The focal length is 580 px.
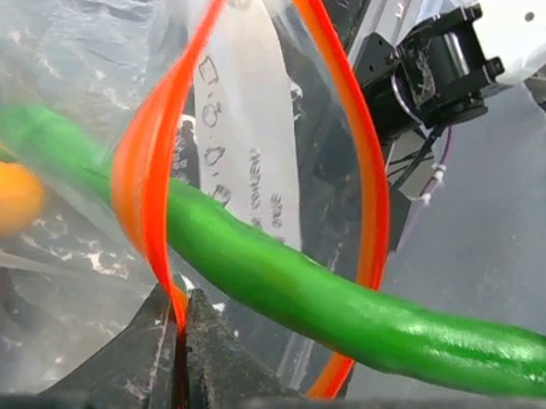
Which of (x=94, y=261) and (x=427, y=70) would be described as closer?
(x=94, y=261)

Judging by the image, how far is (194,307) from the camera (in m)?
0.122

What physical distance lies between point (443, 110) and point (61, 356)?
14.22 inches

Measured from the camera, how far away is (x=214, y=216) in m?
0.132

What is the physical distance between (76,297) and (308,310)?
29.0 cm

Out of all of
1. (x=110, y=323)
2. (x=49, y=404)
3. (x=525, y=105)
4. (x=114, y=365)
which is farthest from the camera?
(x=525, y=105)

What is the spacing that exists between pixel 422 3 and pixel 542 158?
0.252 metres

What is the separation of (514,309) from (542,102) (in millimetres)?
303

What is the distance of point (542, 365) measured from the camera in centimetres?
12.1

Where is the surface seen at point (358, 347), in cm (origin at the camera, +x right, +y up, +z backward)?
(1.7, -3.0, -12.2)

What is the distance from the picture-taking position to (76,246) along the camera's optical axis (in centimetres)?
37.4

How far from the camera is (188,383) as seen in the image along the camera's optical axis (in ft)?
0.273

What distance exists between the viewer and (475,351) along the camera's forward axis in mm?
121

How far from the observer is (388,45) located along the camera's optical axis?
64.1 cm

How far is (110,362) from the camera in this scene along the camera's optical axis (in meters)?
0.090

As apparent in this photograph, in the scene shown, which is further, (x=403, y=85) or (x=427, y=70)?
(x=403, y=85)

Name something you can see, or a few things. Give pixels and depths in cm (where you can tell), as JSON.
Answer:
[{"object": "orange-red zipper", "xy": [164, 156]}, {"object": "pepper", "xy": [274, 278], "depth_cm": 12.5}]

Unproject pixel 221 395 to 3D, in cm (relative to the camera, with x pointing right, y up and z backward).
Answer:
(-0.7, -2.6, -7.8)
